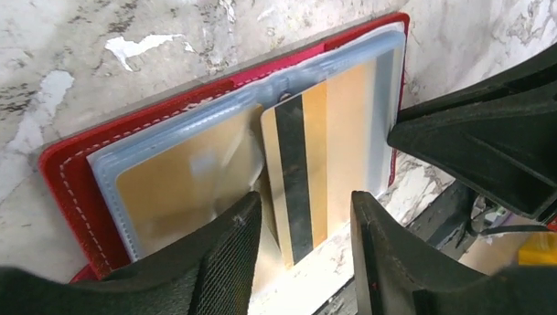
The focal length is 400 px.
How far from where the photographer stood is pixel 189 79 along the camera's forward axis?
0.414 ft

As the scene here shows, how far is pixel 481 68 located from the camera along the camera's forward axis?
0.920 feet

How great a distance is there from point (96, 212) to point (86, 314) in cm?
7.5

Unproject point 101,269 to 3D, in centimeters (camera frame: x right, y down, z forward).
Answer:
(-5.2, 3.3, 12.5)

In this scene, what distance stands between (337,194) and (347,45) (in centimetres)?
6.9

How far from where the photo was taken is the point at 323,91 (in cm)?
15.0

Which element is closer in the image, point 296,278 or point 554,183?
point 554,183

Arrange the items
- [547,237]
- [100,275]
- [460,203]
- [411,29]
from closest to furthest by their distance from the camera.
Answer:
[100,275] < [411,29] < [460,203] < [547,237]

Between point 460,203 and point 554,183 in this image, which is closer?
point 554,183

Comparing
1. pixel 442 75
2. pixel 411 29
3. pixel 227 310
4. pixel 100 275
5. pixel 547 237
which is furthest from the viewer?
pixel 547 237

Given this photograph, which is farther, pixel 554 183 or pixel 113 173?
pixel 554 183

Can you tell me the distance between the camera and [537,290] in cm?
3.0

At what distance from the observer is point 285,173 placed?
0.508ft

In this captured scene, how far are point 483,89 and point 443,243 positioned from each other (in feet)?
0.70

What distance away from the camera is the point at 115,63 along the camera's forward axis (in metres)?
0.11

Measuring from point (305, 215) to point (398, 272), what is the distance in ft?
0.34

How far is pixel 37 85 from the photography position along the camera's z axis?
0.10 metres

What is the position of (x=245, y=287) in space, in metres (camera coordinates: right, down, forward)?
(-0.009, 0.038, 0.120)

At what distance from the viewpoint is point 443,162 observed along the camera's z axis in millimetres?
192

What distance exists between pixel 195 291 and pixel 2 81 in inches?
2.60

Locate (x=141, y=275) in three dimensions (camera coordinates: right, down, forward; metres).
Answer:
(-0.024, 0.021, 0.075)

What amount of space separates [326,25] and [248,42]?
3.9cm

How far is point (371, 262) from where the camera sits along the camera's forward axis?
0.308 ft
